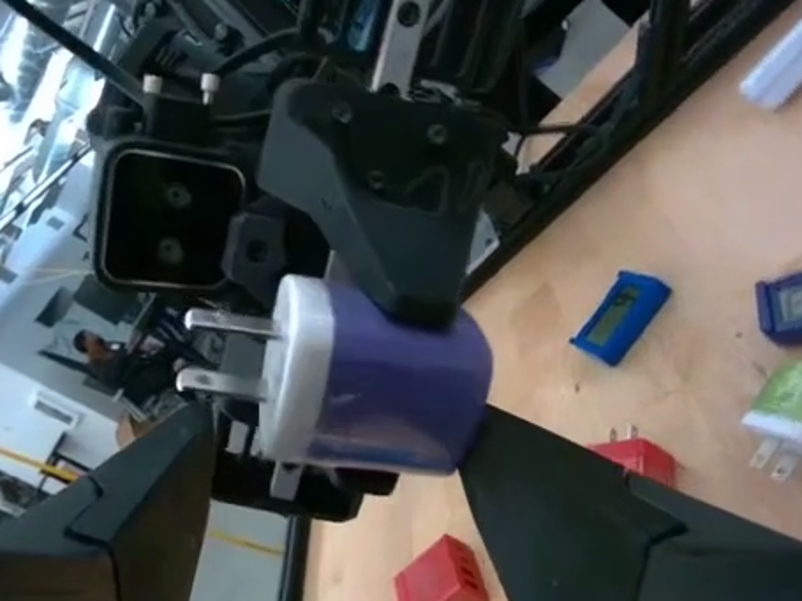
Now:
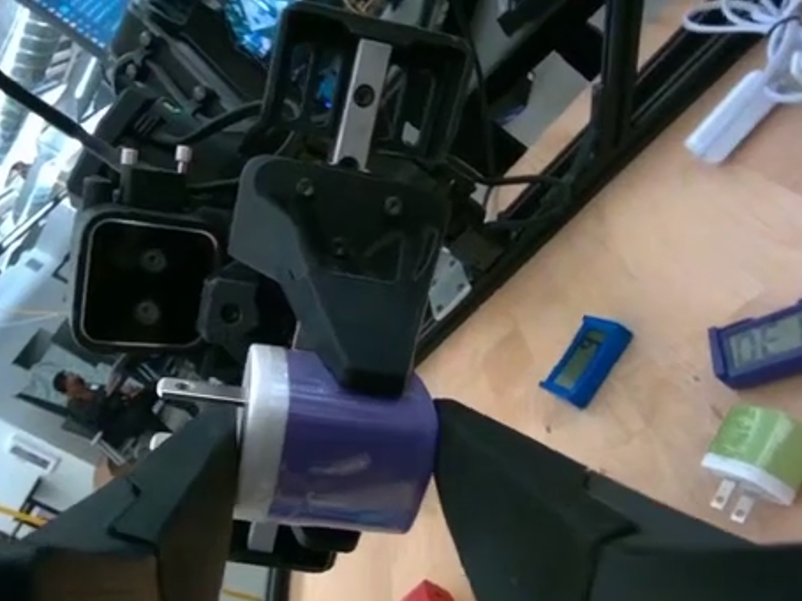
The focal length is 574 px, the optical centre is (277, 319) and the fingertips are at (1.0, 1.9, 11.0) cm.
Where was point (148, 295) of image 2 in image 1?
[171, 232]
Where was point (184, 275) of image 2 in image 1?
[208, 217]
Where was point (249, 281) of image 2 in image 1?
[277, 218]
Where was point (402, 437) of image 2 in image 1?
[452, 373]
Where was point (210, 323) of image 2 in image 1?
[236, 262]
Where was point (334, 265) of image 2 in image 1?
[372, 195]
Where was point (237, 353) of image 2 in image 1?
[263, 295]
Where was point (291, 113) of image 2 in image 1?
[324, 40]
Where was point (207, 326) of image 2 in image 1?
[232, 266]
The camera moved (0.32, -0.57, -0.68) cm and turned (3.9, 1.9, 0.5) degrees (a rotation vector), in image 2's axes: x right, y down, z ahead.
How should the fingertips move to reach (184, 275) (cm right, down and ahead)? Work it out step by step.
In image 1: (208, 217)
Lens distortion: small
Corrected for the turn = (208, 217) rotated by (-3.9, -1.9, -0.5) degrees = (189, 257)
Disparity in y = 257 − 275 = -18 px
Pixels from centre = 257 − 319 = -62 px
Depth = (focal length × move down − pixels from centre × move ahead) / disparity = (574 × (-0.57) − (-62) × (-0.68)) / (-18) = (-327.18 − 42.16) / (-18) = -369.34 / (-18) = 20.5 cm
Right of the camera = (x − centre x) × depth / focal length = (184 − 277) × 20.5 / 574 = -3.3 cm
Down from the camera = (y − centre y) × depth / focal length = (275 − 319) × 20.5 / 574 = -1.6 cm
From the fingertips = (right, down, depth) − fingertips = (-3.3, -1.6, 20.5) − (1.0, 1.9, 11.0) = (-4.3, -3.5, 9.5) cm
Between the fingers? no
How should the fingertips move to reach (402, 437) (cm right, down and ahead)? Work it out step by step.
In image 1: (452, 373)
Lens distortion: small
Corrected for the turn = (452, 373) rotated by (-3.9, -1.9, -0.5) degrees = (433, 411)
Disparity in x = 433 − 402 = 31 px
Pixels from centre = 433 − 277 = 156 px
Depth = (focal length × move right − pixels from centre × move ahead) / disparity = (574 × 0.32 − 156 × (-0.68)) / 31 = (183.68 − (-106.08)) / 31 = 289.76 / 31 = 9.3 cm
Right of the camera = (x − centre x) × depth / focal length = (402 − 277) × 9.3 / 574 = 2.0 cm
Down from the camera = (y − centre y) × depth / focal length = (437 − 319) × 9.3 / 574 = 1.9 cm
From the fingertips = (right, down, depth) − fingertips = (2.0, 1.9, 9.3) − (1.0, 1.9, 11.0) = (1.0, 0.0, -1.7) cm
Between the fingers? yes
